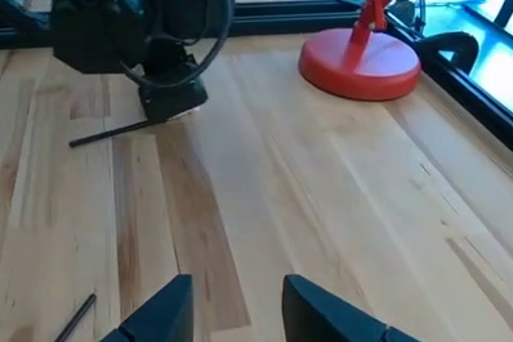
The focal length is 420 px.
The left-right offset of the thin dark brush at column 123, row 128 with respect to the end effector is 9.7 cm to the left.
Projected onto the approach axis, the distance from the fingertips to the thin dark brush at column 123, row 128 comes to 34.4 cm.
